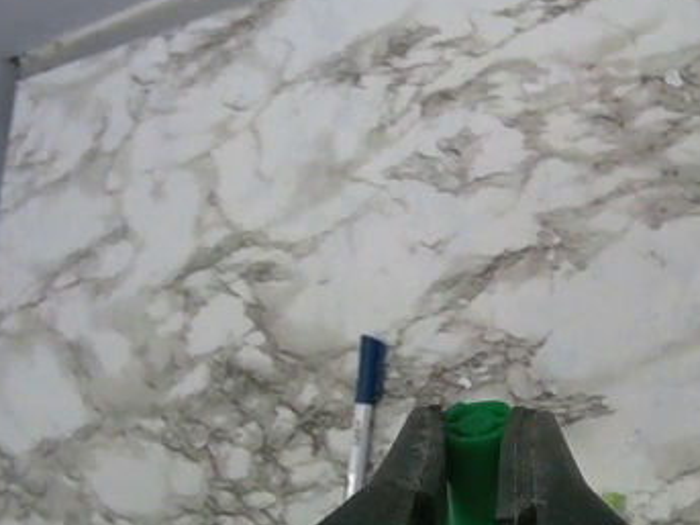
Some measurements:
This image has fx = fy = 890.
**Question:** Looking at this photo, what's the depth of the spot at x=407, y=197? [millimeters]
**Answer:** 561

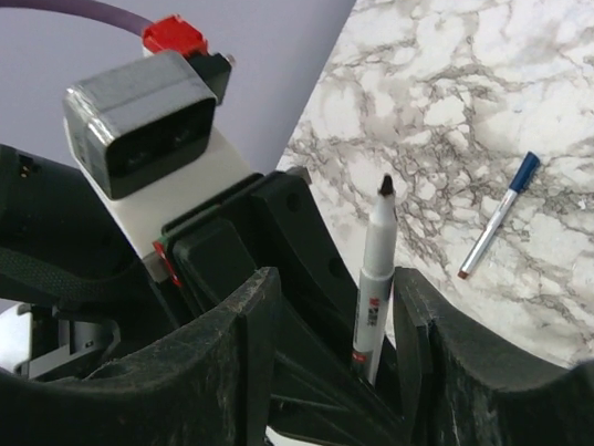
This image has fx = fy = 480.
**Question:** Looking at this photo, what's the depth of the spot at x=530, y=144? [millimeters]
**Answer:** 452

